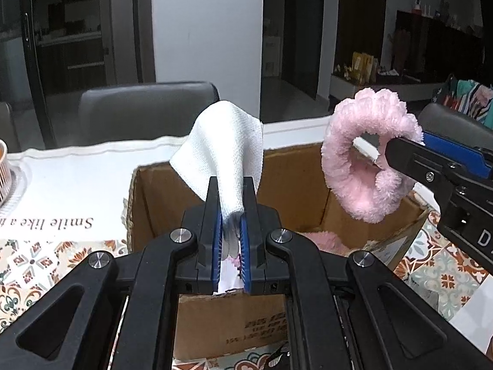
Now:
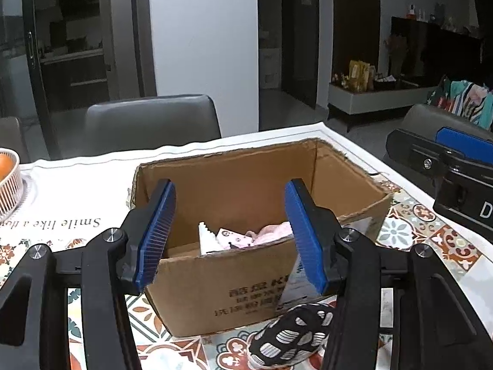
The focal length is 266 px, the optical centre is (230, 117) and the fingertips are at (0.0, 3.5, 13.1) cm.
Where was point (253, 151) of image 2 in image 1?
[271, 153]
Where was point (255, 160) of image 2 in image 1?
[271, 162]
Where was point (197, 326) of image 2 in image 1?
[202, 350]
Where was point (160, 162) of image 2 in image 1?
[160, 164]
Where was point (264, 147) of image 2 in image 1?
[281, 149]
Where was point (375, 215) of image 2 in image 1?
[409, 234]
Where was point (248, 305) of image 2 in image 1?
[264, 332]
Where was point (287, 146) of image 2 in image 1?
[306, 148]
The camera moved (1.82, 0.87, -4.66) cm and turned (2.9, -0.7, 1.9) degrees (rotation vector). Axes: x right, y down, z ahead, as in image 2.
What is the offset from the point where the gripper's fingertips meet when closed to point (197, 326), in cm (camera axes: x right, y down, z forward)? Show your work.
Same point in image 1: (202, 350)
Lens distortion: too large to triangulate
Depth by eye ≈ 20.3 cm
Right of the camera ≈ -3.3 cm
Down from the camera ≈ 20.9 cm
From the fingertips = (right, down, depth) − fingertips = (-3.3, 20.9, 20.3) − (0.0, 3.5, 13.1) = (-3.3, 17.4, 7.2) cm
Between the fingers? no
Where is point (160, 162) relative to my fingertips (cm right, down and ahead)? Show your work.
Same point in image 1: (160, 164)
Lens distortion: small
Without the rotation = (160, 164) rotated by (-2.9, 0.7, -1.9) degrees = (165, 180)
Disparity in y = 180 − 162 = 18 px
Pixels from centre = 180 − 117 = 63 px
Depth = (focal length × move down − pixels from centre × move ahead) / disparity = (266 × 0.87 − 63 × (-4.66)) / 18 = (231.42 − (-293.58)) / 18 = 525 / 18 = 29.2 cm
Right of the camera ≈ -7.9 cm
Down from the camera ≈ 5.1 cm
From the fingertips = (right, down, depth) − fingertips = (-7.9, 5.1, 29.2) − (0.0, 3.5, 13.1) = (-7.9, 1.6, 16.1) cm
Between the fingers? no
